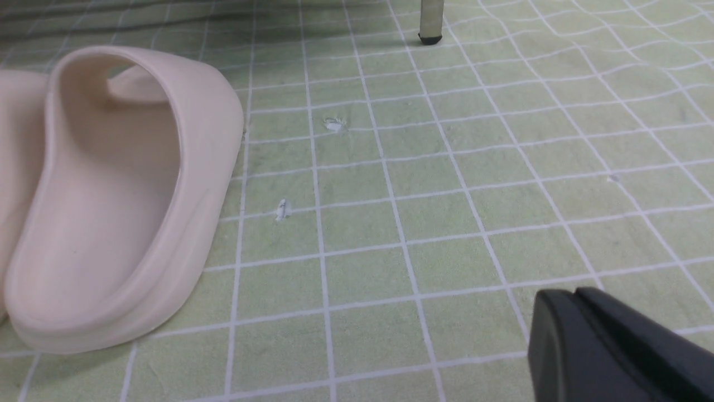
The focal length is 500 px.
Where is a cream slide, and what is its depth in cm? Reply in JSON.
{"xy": [117, 190], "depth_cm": 31.3}
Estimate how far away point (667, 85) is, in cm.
39.6
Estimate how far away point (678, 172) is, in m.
0.32
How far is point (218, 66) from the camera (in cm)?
46.4
